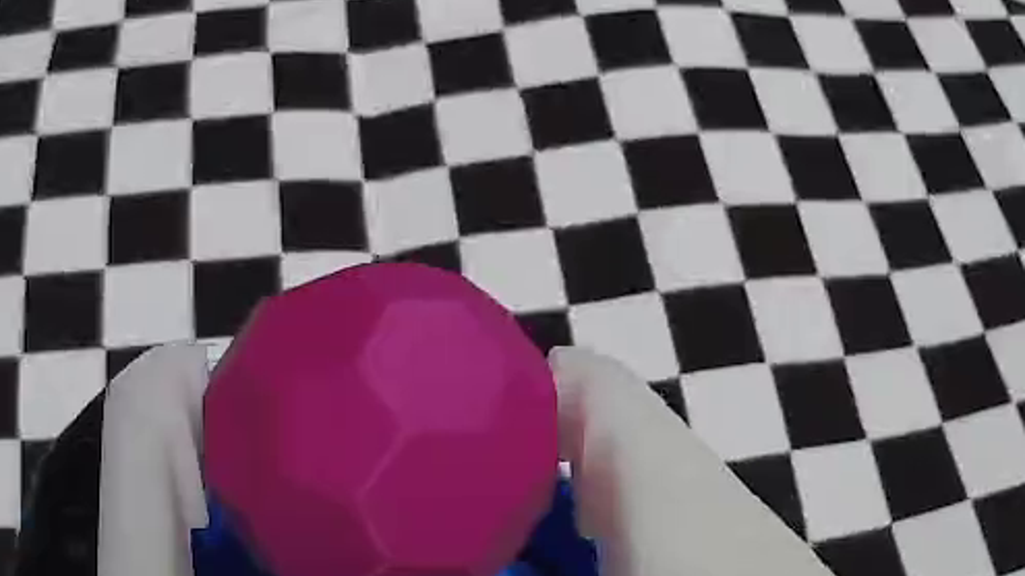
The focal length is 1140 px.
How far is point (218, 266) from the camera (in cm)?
24.9
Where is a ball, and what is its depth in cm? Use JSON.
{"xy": [377, 409], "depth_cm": 10.2}
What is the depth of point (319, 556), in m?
0.103
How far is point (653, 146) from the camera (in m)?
0.265
